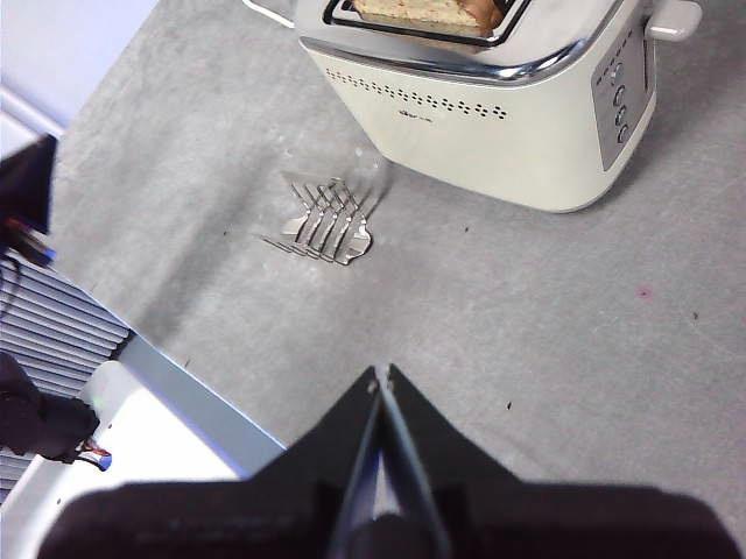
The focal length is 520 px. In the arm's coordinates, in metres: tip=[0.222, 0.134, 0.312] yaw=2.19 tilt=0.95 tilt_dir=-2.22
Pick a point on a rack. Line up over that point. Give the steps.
Rack: at (324, 220)
Where the gripper would land: (542, 520)
Error right in the picture ≈ -0.180 m
Error up in the picture ≈ 0.288 m
Picture right, in the arm's axes = (cos(yaw), sin(yaw)) = (cos(2.19), sin(2.19)) = (-0.580, 0.814)
Picture up, in the arm's axes = (-sin(yaw), cos(yaw)) = (-0.814, -0.580)
Move = error right · picture right + error up · picture up = -0.180 · (-0.580, 0.814) + 0.288 · (-0.814, -0.580) = (-0.130, -0.314) m
Target = tip + move = (0.222, 0.134) + (-0.130, -0.314) = (0.092, -0.180) m
Distance to move = √((-0.130)² + (-0.314)²) = 0.340 m
Lined up before the move (within 0.02 m)? 0.340 ≥ 0.02, so no
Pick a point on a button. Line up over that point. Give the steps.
Button: at (675, 19)
Where the gripper would land: (542, 520)
Error right in the picture ≈ 0.134 m
Error up in the picture ≈ 0.262 m
Picture right, in the arm's axes = (cos(yaw), sin(yaw)) = (cos(2.19), sin(2.19)) = (-0.580, 0.814)
Picture up, in the arm's axes = (-sin(yaw), cos(yaw)) = (-0.814, -0.580)
Move = error right · picture right + error up · picture up = 0.134 · (-0.580, 0.814) + 0.262 · (-0.814, -0.580) = (-0.291, -0.043) m
Target = tip + move = (0.222, 0.134) + (-0.291, -0.043) = (-0.069, 0.091) m
Distance to move = √((-0.291)² + (-0.043)²) = 0.294 m
Lined up before the move (within 0.02 m)? 0.294 ≥ 0.02, so no
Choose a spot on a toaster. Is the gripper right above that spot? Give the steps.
Toaster: at (490, 98)
Where the gripper would land: (542, 520)
Error right in the picture ≈ 0.020 m (as if seen from straight overhead; perspective puts the point's pixel left of the landing spot)
Error up in the picture ≈ 0.223 m
Picture right, in the arm's axes = (cos(yaw), sin(yaw)) = (cos(2.19), sin(2.19)) = (-0.580, 0.814)
Picture up, in the arm's axes = (-sin(yaw), cos(yaw)) = (-0.814, -0.580)
Move = error right · picture right + error up · picture up = 0.020 · (-0.580, 0.814) + 0.223 · (-0.814, -0.580) = (-0.193, -0.113) m
Target = tip + move = (0.222, 0.134) + (-0.193, -0.113) = (0.029, 0.021) m
Distance to move = √((-0.193)² + (-0.113)²) = 0.224 m
Lined up (within 0.02 m)? 0.224 ≥ 0.02, so no
